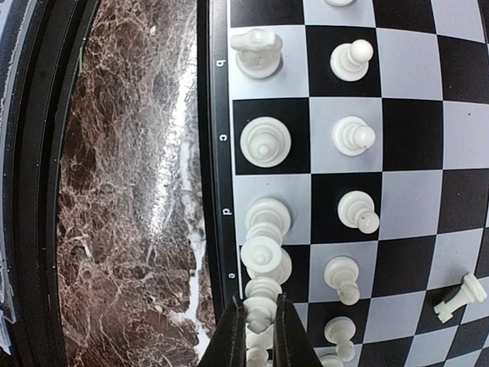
<question>State whether the board at column 444, row 92 appears left or right of the gripper.</question>
<answer>right</answer>
<question>In the wrist camera image, does the gripper need to move up or down to point straight at the board at column 444, row 92?</question>
<answer>up</answer>
<question>Project the fingertip-to-board at column 444, row 92 vector onto the approach axis: how long is it, in m? No need to be exact. Number only.</question>
<answer>0.05</answer>
